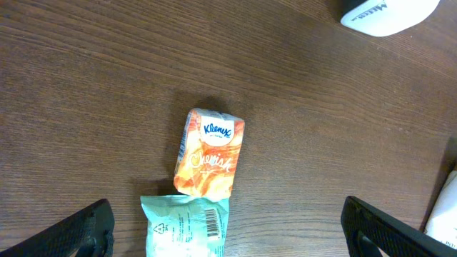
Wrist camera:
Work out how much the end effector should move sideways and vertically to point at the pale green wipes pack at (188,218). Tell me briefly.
Just 3.5 cm left and 8.9 cm down.
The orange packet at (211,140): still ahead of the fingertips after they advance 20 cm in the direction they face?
No.
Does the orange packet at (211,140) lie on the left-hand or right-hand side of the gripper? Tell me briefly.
Should be left.
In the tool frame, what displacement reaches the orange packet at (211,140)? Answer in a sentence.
Shift 1.5 cm left, 2.8 cm down and 11.1 cm forward.
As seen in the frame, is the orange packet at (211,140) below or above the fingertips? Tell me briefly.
The orange packet at (211,140) appears above the fingertips in the frame.
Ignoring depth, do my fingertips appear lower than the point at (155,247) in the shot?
No.
